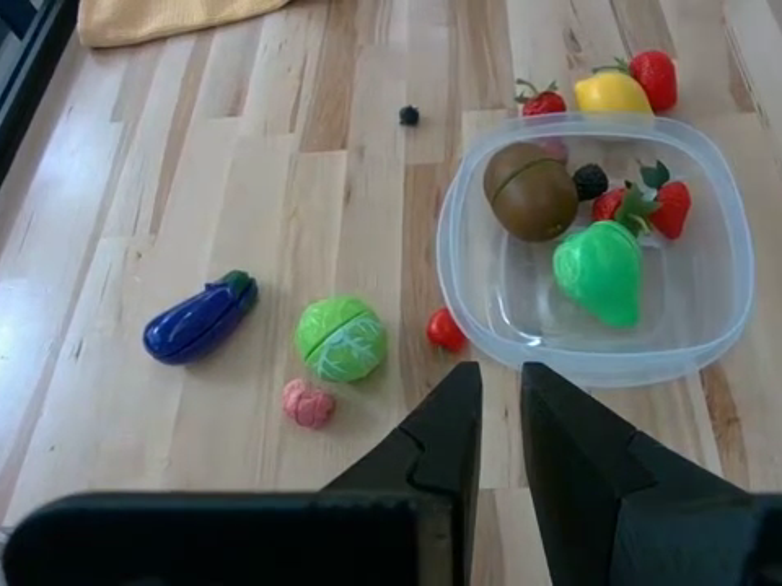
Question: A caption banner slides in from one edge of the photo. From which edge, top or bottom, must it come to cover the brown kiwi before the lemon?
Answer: bottom

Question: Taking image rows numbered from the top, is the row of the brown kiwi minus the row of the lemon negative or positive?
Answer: positive

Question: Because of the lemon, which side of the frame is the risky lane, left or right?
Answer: right

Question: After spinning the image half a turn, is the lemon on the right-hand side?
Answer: no

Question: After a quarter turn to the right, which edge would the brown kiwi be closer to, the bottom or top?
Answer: bottom

